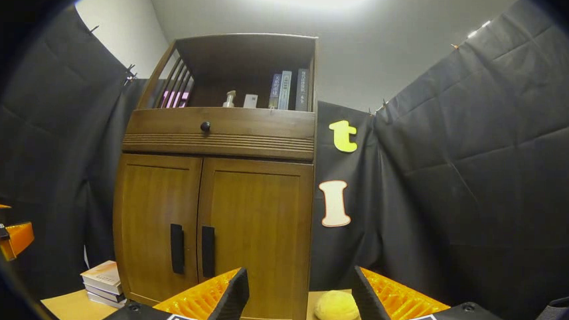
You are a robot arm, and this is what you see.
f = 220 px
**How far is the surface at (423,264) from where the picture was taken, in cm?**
It's 70.6 centimetres away.

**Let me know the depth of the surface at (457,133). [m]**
Maybe 0.623 metres.

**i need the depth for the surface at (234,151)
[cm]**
Estimated at 51.3 centimetres.

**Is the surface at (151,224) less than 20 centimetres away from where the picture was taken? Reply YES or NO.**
NO

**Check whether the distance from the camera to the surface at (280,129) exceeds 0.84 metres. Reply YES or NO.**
NO

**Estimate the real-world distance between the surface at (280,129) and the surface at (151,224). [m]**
I get 0.440 metres.

